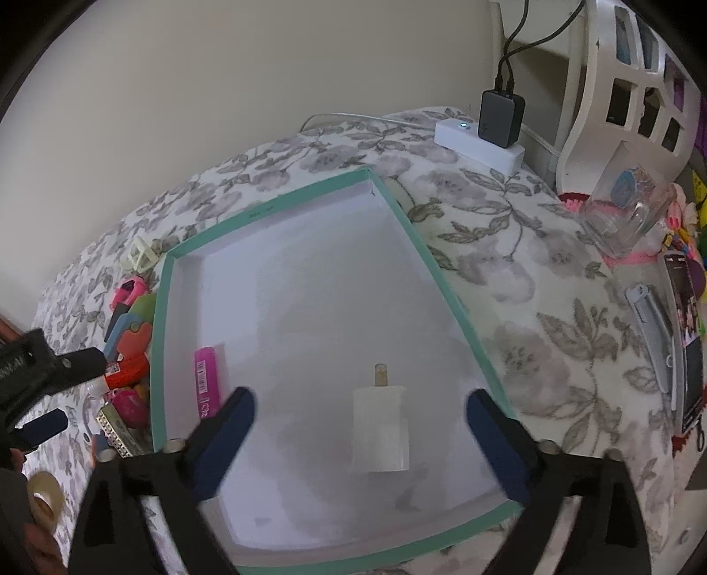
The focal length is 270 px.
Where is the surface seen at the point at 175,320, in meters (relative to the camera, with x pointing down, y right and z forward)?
(0.009, -0.174, 0.217)

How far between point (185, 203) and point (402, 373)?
39.7cm

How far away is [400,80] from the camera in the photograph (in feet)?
1.111

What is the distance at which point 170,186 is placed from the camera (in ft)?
1.310

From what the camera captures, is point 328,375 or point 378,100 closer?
point 328,375

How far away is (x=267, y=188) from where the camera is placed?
30.2 centimetres

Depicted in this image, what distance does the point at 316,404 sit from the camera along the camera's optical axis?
6.65 inches

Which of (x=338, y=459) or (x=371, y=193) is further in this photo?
(x=371, y=193)

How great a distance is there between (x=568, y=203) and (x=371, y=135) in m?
0.281

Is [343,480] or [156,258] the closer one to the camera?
[343,480]

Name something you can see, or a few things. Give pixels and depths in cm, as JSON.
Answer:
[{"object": "pink highlighter", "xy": [207, 381], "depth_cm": 17.6}, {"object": "white charger plug", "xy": [381, 428], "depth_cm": 11.9}, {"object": "black charger", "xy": [502, 116], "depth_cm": 20.8}, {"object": "white power strip", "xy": [480, 141], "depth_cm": 25.3}]

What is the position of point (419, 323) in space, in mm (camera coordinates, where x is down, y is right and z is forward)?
(8, 42, 185)

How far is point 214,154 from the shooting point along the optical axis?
0.386 metres

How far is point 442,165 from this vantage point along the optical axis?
275mm

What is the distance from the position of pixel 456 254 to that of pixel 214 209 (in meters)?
0.297

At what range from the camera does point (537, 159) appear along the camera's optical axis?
31.2cm

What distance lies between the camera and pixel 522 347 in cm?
16.6

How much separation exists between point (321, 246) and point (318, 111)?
321mm
